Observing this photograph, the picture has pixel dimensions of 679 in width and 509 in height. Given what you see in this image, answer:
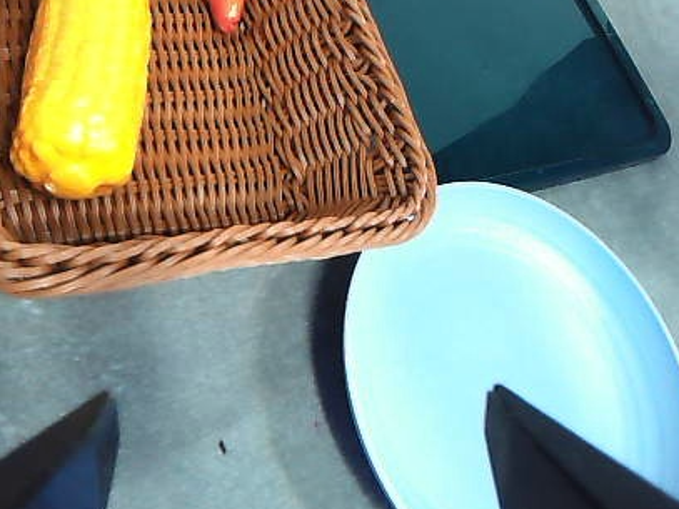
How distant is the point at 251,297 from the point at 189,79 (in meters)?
0.108

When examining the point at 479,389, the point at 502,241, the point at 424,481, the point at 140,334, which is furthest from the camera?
the point at 502,241

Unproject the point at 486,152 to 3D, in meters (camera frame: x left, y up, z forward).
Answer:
(-0.085, 0.059, 0.440)

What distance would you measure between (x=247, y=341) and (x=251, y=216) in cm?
5.6

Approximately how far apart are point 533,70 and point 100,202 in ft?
1.012

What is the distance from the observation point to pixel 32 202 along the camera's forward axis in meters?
0.293

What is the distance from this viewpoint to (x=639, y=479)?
92 millimetres

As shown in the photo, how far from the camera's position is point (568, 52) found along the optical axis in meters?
0.522

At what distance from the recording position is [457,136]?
43.5 centimetres

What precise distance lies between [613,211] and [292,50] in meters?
0.233

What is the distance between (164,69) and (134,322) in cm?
12.1

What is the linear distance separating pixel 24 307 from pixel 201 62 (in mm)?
145

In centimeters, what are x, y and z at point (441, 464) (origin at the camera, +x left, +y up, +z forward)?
(-4.4, -9.2, 33.8)

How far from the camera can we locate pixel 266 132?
361 mm

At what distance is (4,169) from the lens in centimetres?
29.3

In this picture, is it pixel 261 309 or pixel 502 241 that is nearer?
pixel 261 309

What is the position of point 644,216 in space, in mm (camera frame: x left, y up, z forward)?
(-193, 25, 490)

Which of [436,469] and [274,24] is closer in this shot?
[436,469]

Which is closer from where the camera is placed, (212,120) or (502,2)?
(212,120)

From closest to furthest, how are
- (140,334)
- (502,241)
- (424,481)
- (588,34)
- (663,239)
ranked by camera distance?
(140,334), (424,481), (502,241), (663,239), (588,34)

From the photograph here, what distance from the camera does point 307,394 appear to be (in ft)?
1.071

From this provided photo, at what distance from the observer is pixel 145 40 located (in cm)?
30.4

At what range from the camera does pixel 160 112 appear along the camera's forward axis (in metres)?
0.335
